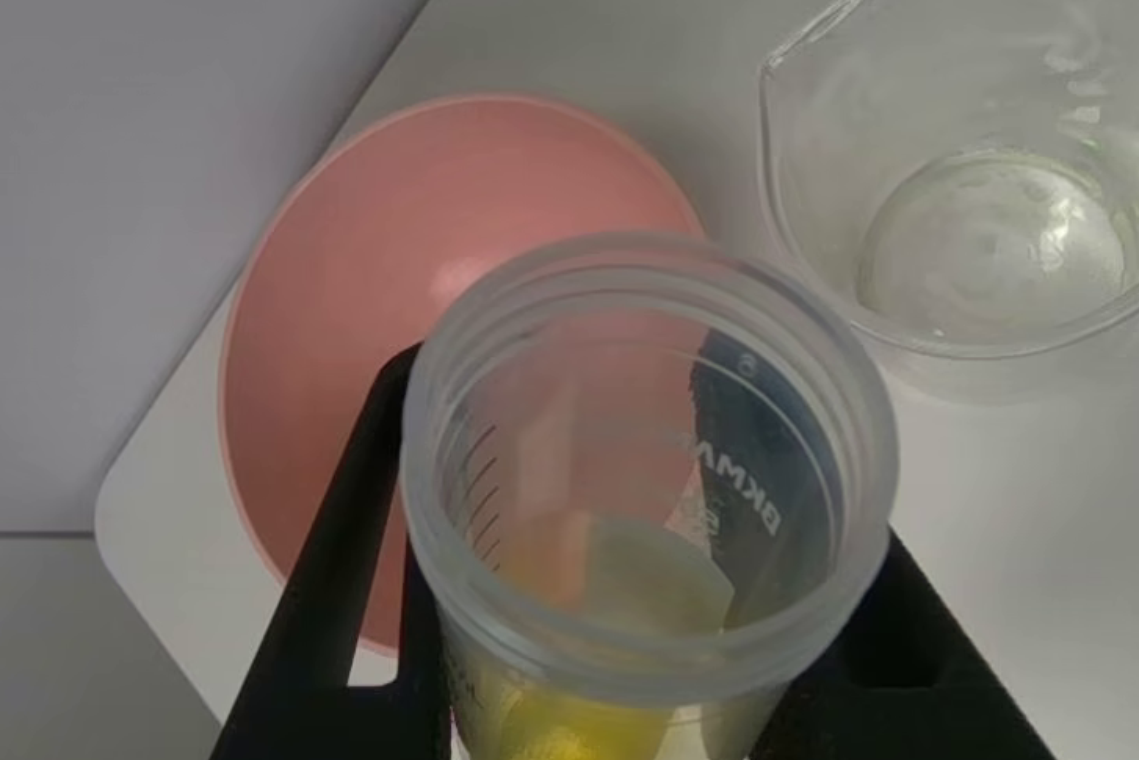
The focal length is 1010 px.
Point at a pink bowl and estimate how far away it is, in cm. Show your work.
Location: (481, 174)
Edge pixels: (223, 434), (603, 120)
Apparent span = √((603 - 223)² + (434 - 120)²) = 493 px
True span ≈ 13.9 cm
Distance from the camera = focal length × true span / apparent span = 1010 × 13.9 / 493 = 28.5 cm
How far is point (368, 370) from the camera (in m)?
0.33
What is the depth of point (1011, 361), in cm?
27.1
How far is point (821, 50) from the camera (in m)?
0.21
